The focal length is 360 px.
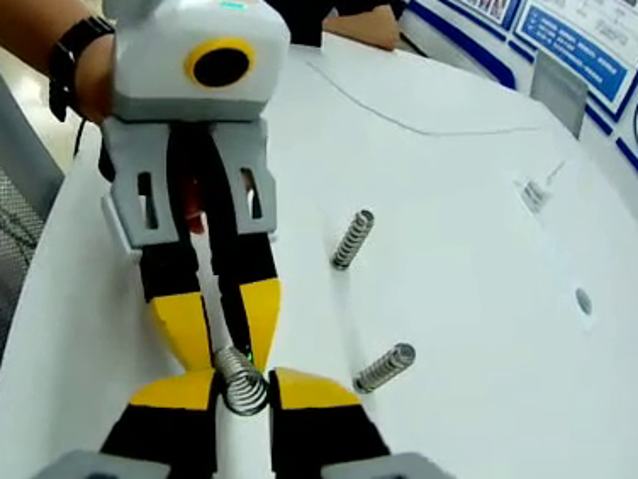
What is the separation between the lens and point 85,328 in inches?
7.50

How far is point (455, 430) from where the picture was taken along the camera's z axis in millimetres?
228

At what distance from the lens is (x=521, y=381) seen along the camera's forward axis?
0.892 ft

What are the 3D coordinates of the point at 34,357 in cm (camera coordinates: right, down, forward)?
(-17.1, 8.1, 16.4)

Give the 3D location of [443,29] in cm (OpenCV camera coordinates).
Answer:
(136.6, -202.0, 301.8)

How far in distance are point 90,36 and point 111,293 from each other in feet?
0.56

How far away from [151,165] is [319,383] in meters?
0.11

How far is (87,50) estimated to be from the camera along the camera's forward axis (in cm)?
15.5

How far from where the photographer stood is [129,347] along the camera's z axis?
0.20 metres

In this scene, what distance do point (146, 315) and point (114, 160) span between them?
0.397 ft

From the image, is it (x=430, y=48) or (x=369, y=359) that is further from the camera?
(x=430, y=48)

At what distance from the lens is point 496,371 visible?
10.69 inches

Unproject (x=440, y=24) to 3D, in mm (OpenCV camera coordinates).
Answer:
(1353, -2098, 3042)

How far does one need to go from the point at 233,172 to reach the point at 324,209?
175 mm

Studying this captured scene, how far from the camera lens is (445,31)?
2.99m

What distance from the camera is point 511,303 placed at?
32.9 centimetres

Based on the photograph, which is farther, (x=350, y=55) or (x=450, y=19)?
(x=450, y=19)

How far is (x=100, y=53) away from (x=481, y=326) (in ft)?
1.17

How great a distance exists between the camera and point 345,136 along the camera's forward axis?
42.6 cm

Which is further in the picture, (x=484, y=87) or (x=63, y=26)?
(x=484, y=87)

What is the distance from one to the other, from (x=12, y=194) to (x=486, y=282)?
0.45m

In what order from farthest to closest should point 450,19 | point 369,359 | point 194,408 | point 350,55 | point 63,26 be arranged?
point 450,19 > point 350,55 > point 369,359 > point 63,26 > point 194,408

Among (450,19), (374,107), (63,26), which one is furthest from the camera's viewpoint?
(450,19)
